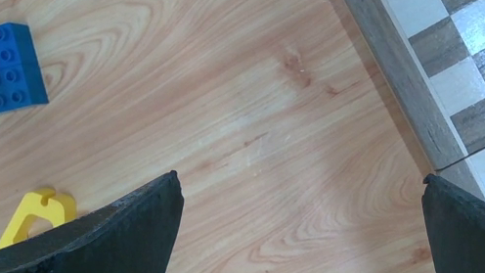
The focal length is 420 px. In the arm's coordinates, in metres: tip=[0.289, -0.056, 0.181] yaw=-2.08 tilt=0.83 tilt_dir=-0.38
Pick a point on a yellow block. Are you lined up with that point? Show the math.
Yellow block: pixel (49, 205)
Where the gripper would land if lowered vertically: (334, 139)
Offset right in the image: about -0.223 m
Offset up in the image: about -0.057 m
Image right, in the arm's axes = (cos(yaw), sin(yaw)) = (cos(-2.08), sin(-2.08)) = (-0.487, -0.873)
Image up, in the arm's axes = (-sin(yaw), cos(yaw)) = (0.873, -0.487)
Move = offset right * image right + offset up * image up = -0.223 * (-0.487, -0.873) + (-0.057) * (0.873, -0.487) = (0.059, 0.222) m
New position = tip + move = (0.289, -0.056) + (0.059, 0.222) = (0.348, 0.166) m
Distance to move = sqrt(0.059^2 + 0.222^2) = 0.230 m
Lined up (within 0.02 m)? 0.230 >= 0.02, so no
